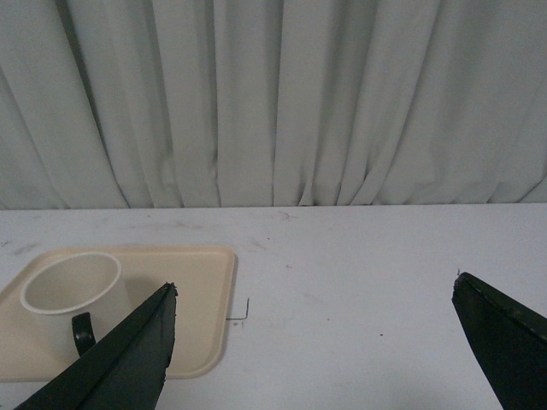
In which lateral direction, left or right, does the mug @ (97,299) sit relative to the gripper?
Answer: left
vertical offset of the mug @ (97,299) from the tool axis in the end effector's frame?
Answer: down by 6.9 inches
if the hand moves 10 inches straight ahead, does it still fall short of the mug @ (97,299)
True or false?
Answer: false
